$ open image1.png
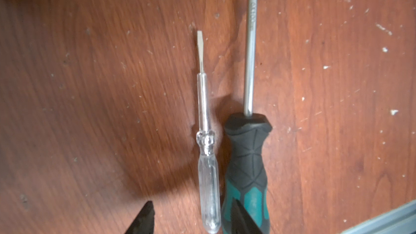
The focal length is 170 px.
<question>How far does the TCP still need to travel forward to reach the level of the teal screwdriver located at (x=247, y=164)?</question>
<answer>0.7 in</answer>
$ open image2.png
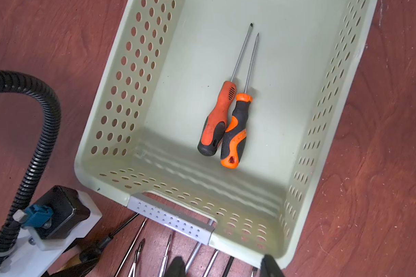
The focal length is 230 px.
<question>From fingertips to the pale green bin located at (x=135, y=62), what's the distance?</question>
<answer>8.8 in</answer>
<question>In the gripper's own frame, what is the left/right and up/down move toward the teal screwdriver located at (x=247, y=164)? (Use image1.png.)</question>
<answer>1.3 in right, 0.5 in up</answer>
